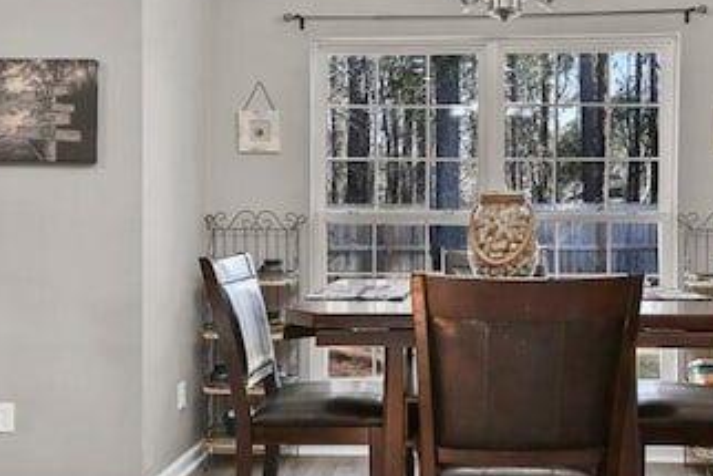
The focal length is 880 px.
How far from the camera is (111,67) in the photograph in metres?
3.56

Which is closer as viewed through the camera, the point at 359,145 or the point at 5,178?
the point at 5,178

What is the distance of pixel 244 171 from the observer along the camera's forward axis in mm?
4409

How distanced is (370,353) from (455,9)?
1750mm

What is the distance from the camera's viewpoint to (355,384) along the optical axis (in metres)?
2.74

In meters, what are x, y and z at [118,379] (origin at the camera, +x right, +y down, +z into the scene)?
(-0.93, 0.56, 3.56)

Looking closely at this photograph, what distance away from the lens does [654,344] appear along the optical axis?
2.17 metres

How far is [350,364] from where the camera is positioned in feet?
14.7

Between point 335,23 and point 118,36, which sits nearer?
point 118,36

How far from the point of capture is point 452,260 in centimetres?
335

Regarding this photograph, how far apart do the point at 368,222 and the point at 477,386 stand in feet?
8.48

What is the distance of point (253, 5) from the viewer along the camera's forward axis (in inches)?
173

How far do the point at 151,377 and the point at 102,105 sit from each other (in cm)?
111

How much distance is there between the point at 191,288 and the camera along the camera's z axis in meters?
4.15

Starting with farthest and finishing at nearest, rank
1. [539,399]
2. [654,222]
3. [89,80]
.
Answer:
1. [654,222]
2. [89,80]
3. [539,399]

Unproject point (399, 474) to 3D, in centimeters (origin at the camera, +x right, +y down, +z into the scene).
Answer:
(12, 63, 236)

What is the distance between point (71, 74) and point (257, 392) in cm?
158

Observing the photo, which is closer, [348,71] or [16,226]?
[16,226]

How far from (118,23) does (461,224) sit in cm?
185

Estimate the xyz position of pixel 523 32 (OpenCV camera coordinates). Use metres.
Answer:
(0.82, -1.01, 4.22)

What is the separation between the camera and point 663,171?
4.17m

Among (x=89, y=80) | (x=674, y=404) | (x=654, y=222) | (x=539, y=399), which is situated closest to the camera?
(x=539, y=399)

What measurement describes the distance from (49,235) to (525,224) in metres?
2.03
